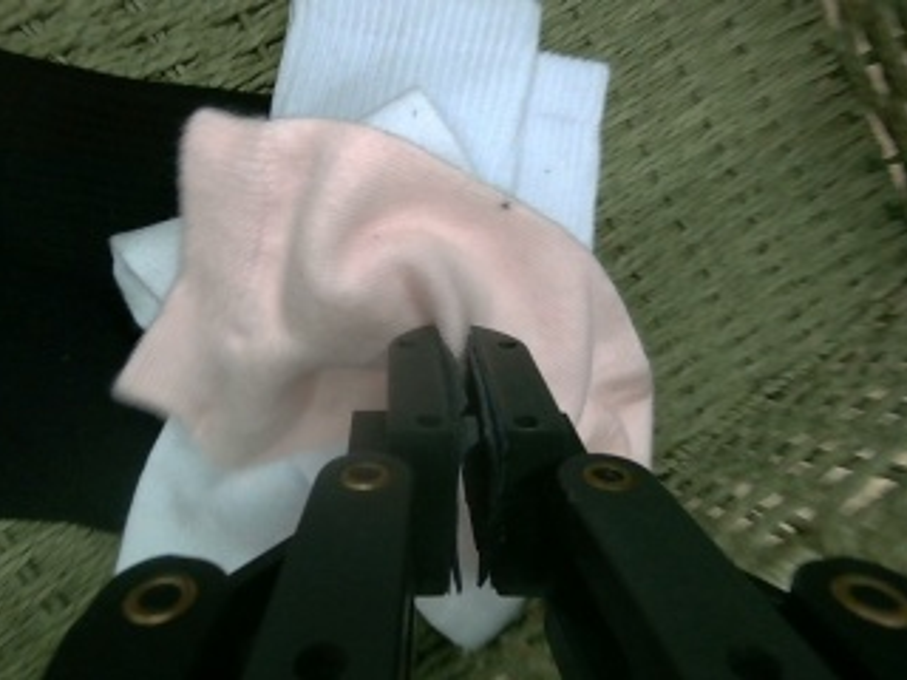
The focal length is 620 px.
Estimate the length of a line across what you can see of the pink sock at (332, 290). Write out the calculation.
True size ≈ 10.2 cm
Opposite edges: (174, 290), (613, 290)
Apparent size = 613 − 174 = 439 px
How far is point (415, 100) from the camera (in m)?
0.152
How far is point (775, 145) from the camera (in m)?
0.219
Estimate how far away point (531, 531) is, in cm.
8.2
